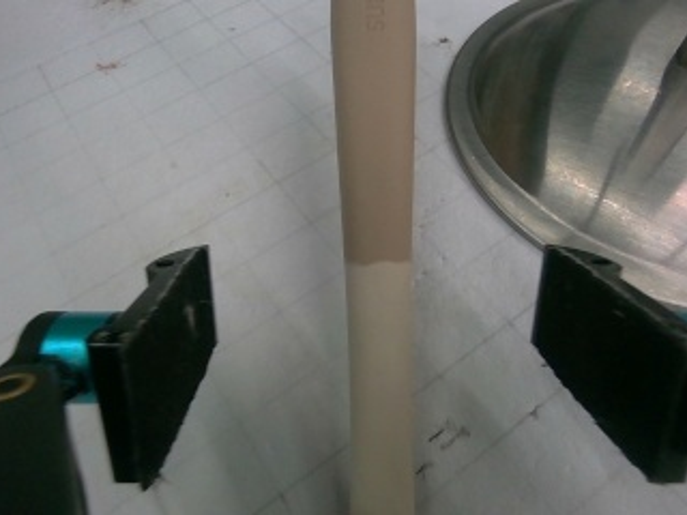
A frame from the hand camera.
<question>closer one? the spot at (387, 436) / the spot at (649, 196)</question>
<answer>the spot at (387, 436)</answer>
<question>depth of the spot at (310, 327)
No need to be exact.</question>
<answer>13 cm</answer>
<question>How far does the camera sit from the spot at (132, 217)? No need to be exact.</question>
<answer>15 cm</answer>
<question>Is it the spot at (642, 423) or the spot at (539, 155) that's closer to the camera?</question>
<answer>the spot at (642, 423)</answer>
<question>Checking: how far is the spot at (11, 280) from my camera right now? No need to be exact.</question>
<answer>14 cm</answer>
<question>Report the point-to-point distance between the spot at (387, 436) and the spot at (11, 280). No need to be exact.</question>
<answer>12 cm</answer>
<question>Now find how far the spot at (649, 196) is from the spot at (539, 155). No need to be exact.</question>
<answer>3 cm</answer>
